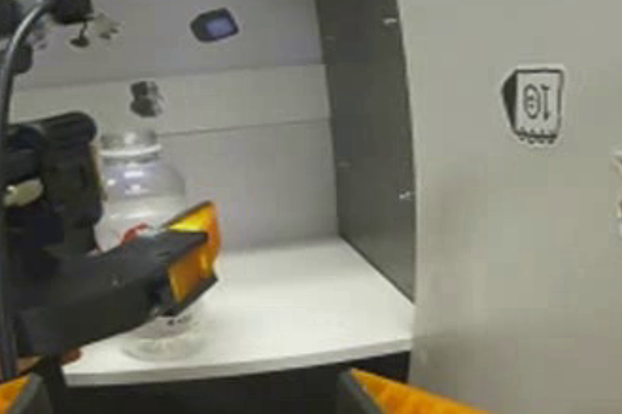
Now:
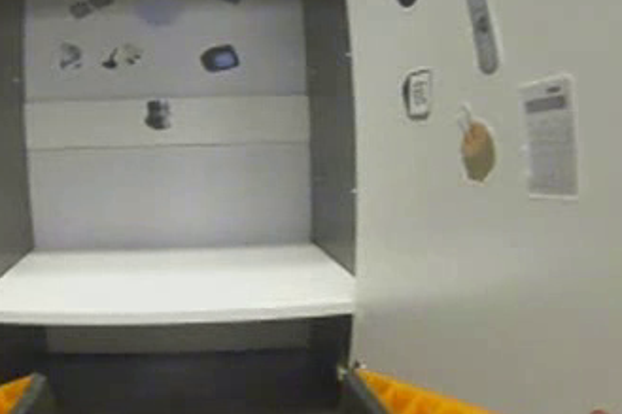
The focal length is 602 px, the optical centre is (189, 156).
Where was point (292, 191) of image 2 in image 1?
[312, 180]
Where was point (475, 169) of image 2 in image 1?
out of view
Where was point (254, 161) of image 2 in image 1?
[264, 147]
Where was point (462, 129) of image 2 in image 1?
out of view
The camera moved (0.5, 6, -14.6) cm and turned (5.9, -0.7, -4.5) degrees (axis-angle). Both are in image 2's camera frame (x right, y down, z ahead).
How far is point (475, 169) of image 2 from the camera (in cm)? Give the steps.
Match in image 1: out of view, so can't triangulate
Estimated depth ≈ 33.0 cm
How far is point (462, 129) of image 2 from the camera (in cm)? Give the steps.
Match in image 1: out of view, so can't triangulate
Estimated depth ≈ 34.3 cm
